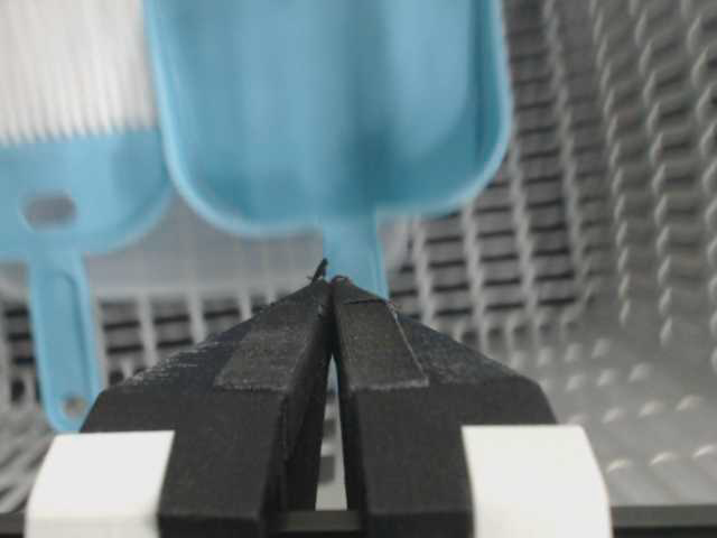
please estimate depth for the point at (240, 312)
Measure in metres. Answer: Its depth is about 0.341 m.
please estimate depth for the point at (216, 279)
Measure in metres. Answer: Its depth is about 0.339 m.
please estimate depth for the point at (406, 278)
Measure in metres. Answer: Its depth is about 0.359 m.
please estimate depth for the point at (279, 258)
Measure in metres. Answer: Its depth is about 0.337 m.
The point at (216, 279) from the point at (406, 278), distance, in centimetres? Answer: About 9.4 cm, straight-line.
